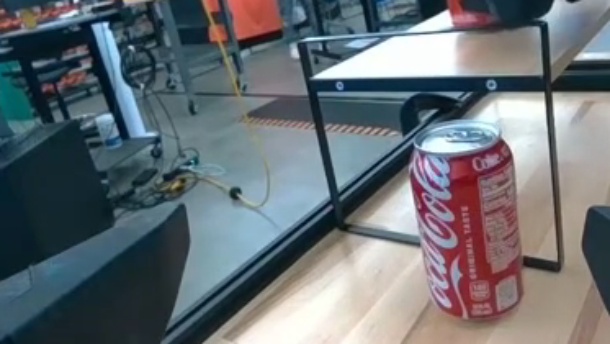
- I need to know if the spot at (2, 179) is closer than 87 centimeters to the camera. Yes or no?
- no
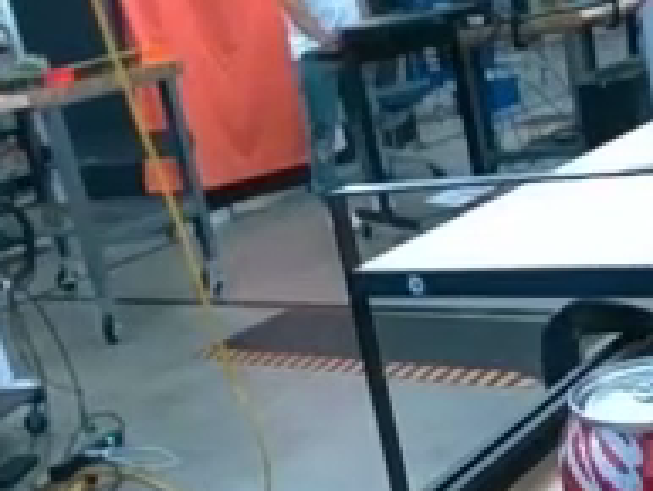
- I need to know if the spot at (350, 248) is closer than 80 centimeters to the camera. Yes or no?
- yes
